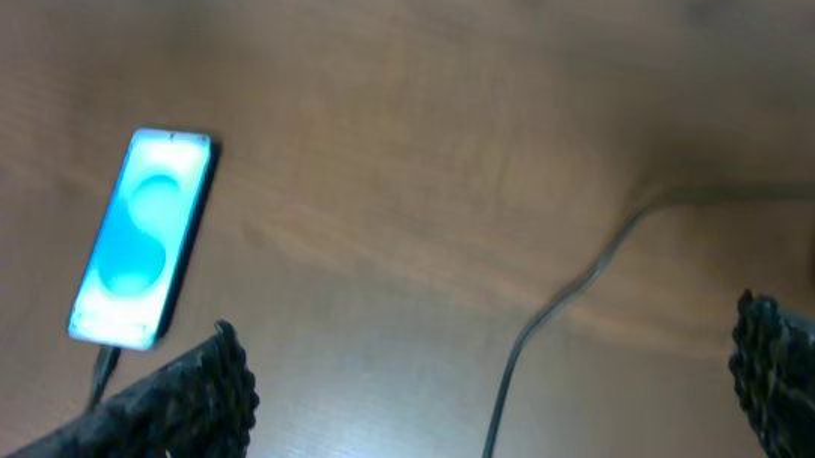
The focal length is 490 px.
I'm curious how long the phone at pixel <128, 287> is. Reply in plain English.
Looks like 161 millimeters.
